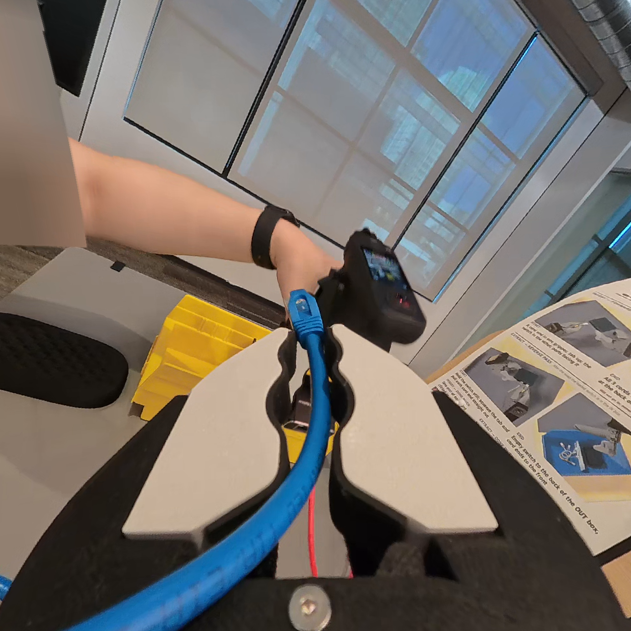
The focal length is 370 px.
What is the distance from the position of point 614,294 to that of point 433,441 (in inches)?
22.84

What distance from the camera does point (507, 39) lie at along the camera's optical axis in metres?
2.927

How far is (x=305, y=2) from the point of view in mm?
2581

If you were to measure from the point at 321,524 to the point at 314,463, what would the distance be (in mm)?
456

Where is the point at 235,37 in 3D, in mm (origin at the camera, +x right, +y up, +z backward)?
(-512, 1760, -2570)

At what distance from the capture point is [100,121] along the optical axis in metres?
2.528

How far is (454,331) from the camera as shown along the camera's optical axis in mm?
3592

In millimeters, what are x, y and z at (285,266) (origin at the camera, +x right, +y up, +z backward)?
(-30, 46, -381)

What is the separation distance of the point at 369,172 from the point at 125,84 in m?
1.783

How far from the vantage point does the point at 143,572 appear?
54 mm

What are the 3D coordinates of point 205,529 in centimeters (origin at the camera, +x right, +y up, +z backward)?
(-1.9, -3.8, -6.0)

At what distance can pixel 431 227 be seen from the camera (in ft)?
11.294

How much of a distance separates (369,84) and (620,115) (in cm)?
204.0

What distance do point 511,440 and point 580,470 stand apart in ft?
0.241

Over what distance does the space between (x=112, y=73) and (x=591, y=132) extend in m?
3.661

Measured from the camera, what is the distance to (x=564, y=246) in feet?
11.067

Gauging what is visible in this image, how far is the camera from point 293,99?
2784 millimetres

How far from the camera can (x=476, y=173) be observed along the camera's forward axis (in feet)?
10.891
